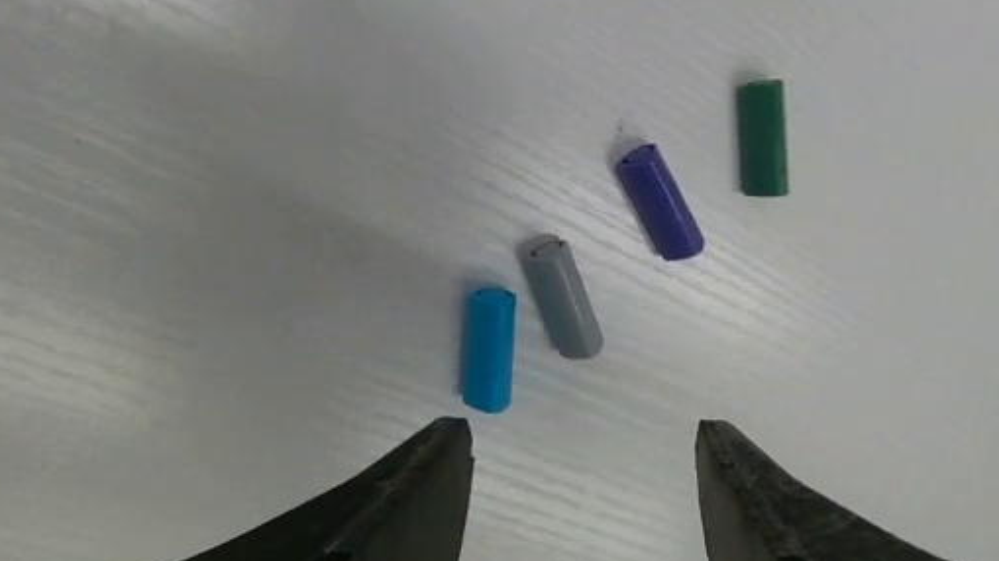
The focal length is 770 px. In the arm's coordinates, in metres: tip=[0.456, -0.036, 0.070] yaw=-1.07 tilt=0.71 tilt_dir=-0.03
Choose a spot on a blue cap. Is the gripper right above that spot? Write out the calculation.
Blue cap: at (491, 306)
Going straight down, the gripper lands at: (508, 359)
Gap right in the picture ≈ -0.003 m
Gap up in the picture ≈ 0.014 m
Picture right, in the arm's axes = (cos(yaw), sin(yaw)) = (cos(-1.07), sin(-1.07)) = (0.480, -0.877)
Picture up, in the arm's axes = (-sin(yaw), cos(yaw)) = (0.877, 0.480)
Move = gap right * picture right + gap up * picture up = -0.003 * (0.480, -0.877) + 0.014 * (0.877, 0.480) = (0.011, 0.009) m
Goal = tip + move = (0.456, -0.036) + (0.011, 0.009) = (0.467, -0.027) m
Length of the move = sqrt(0.011^2 + 0.009^2) = 0.014 m
Lined up (within 0.02 m)? 0.014 < 0.02, so yes
